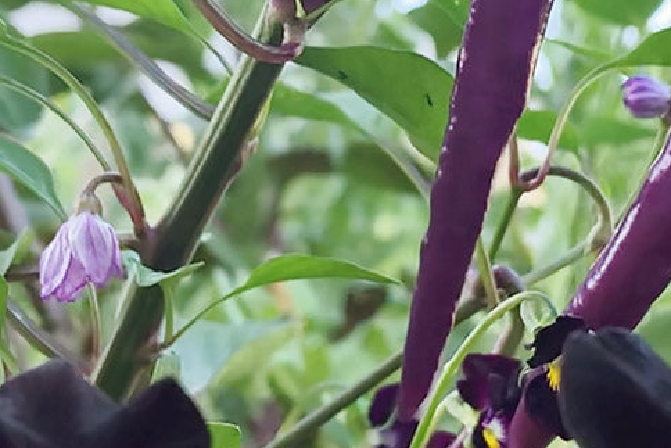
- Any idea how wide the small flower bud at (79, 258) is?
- ~0.5 inches
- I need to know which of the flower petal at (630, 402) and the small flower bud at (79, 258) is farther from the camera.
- The small flower bud
